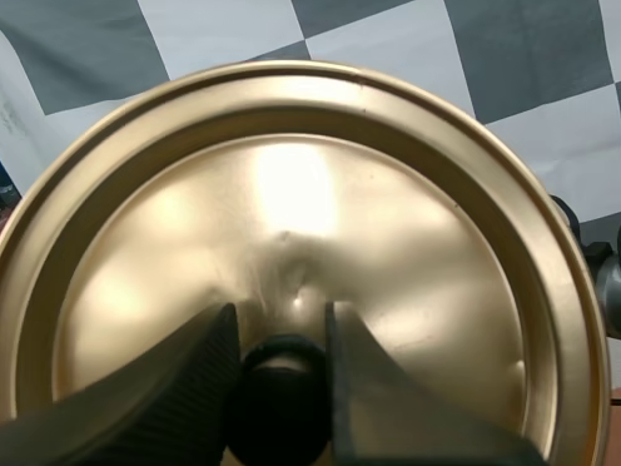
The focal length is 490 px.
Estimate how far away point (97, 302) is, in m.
0.149
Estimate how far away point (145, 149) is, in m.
0.148
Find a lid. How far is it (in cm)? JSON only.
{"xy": [279, 188], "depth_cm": 15.1}
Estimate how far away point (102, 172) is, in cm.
14.6
